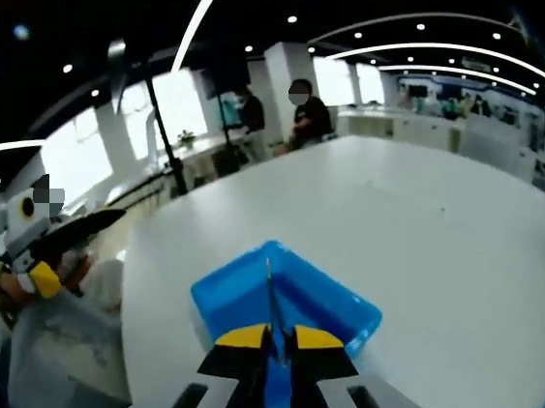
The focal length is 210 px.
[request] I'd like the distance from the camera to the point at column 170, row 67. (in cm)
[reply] Close to 305.0cm.
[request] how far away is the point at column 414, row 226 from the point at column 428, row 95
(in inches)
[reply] Best guess: 197.4in.
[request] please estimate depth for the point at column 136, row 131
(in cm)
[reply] Roughly 318.6cm from the viewpoint.
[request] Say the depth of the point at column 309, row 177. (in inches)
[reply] Roughly 23.0in.
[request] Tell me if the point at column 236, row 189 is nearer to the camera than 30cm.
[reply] no
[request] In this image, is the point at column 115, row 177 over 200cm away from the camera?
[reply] yes
